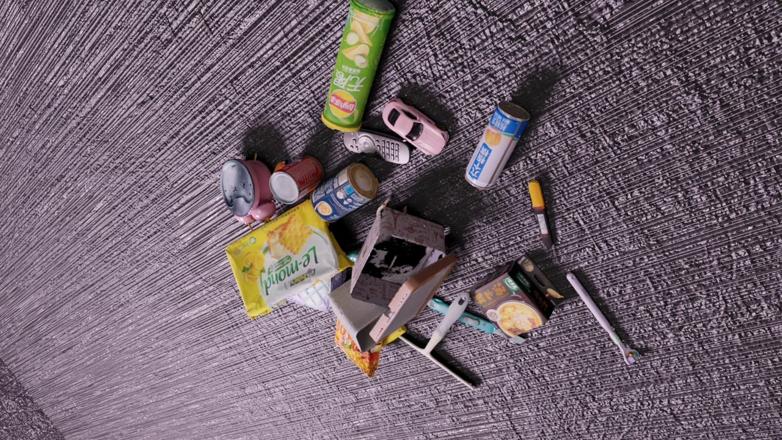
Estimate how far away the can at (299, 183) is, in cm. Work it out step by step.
Opposite edges: (269, 178), (322, 178)
Physical size across the view ≈ 10.0 cm
Size in pixels = 322 − 269 = 53 px
Focal length ≈ 560 px
Depth = focal length × physical size / size in pixels = 560 × 10.0 / 53 = 105.7 cm
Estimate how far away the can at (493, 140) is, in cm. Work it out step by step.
Opposite edges: (516, 104), (473, 186)
Physical size across the view ≈ 14.5 cm
Size in pixels = √((516 − 473)² + (186 − 104)²) = 93 px
Depth = focal length × physical size / size in pixels = 560 × 14.5 / 93 = 87.3 cm
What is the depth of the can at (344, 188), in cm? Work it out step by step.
Opposite edges: (316, 212), (373, 173)
Physical size across the view ≈ 12.9 cm
Size in pixels = √((373 − 316)² + (212 − 173)²) = 69 px
Depth = focal length × physical size / size in pixels = 560 × 12.9 / 69 = 104.7 cm
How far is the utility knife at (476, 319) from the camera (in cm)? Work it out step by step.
Opposite edges: (429, 301), (522, 343)
Physical size across the view ≈ 19.6 cm
Size in pixels = √((522 − 429)² + (343 − 301)²) = 102 px
Depth = focal length × physical size / size in pixels = 560 × 19.6 / 102 = 107.6 cm
